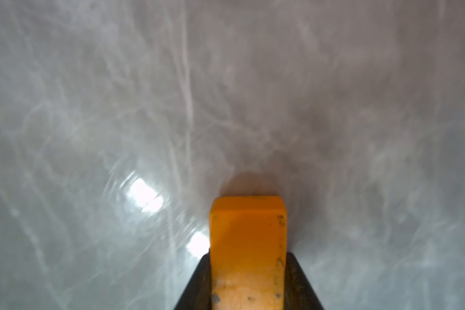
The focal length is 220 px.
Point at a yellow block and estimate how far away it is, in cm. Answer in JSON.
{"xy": [248, 221], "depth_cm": 8.0}
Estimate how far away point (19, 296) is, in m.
0.11
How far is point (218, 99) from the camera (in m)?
0.09
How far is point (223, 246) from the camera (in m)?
0.08
